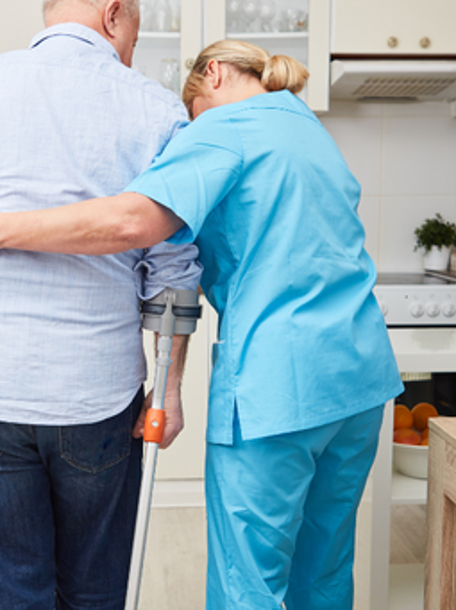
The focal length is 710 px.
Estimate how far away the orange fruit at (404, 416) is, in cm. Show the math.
Edge pixels: (402, 404), (402, 429)
Actual span ≈ 6.1 cm
Span in the image = 429 − 404 = 25 px
Distance from the camera = focal length × actual span ÷ span in the image = 710 × 6.1 ÷ 25 = 173.2 cm
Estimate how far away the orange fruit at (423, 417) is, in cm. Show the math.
Edge pixels: (422, 402), (422, 430)
Actual span ≈ 7.2 cm
Span in the image = 430 − 402 = 28 px
Distance from the camera = focal length × actual span ÷ span in the image = 710 × 7.2 ÷ 28 = 182.6 cm
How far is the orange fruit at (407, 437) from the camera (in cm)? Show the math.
Edge pixels: (393, 435), (421, 438)
Actual span ≈ 6.6 cm
Span in the image = √((421 − 393)² + (438 − 435)²) = 28 px
Distance from the camera = focal length × actual span ÷ span in the image = 710 × 6.6 ÷ 28 = 167.4 cm
